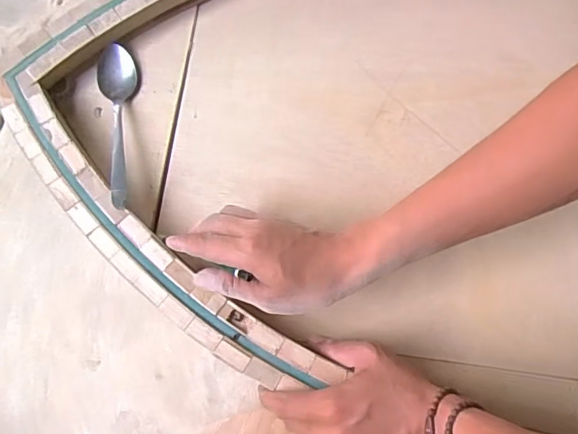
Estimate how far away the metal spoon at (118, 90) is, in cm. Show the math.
Edges: (117, 43), (117, 209)
Actual size across the view ~ 16.1 cm
Size in the image = 209 - 43 = 166 px
Focal length ~ 510 px
Distance from the camera = focal length * actual size / size in the image = 510 * 16.1 / 166 = 49.5 cm
